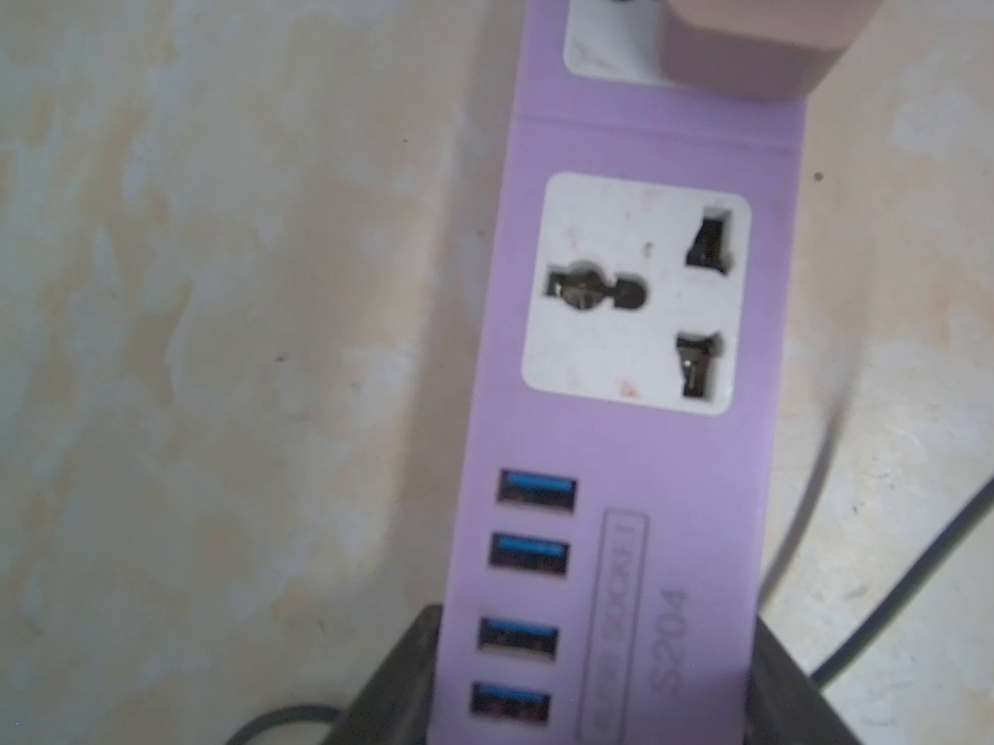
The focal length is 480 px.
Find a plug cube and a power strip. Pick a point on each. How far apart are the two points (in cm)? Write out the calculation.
Plug cube: pixel (745, 36), depth ≈ 5.8 cm
Power strip: pixel (636, 441), depth ≈ 6.9 cm
Gap across the image ≈ 5.0 cm
Depth gap = 6.9 − 5.8 = 1.1 cm
Total distance = √(gap across the image² + depth gap²) = √(5.0² + 1.1²) = 5.1 cm
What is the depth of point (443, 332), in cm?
10.1
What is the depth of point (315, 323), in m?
0.102
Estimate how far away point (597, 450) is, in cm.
6.9
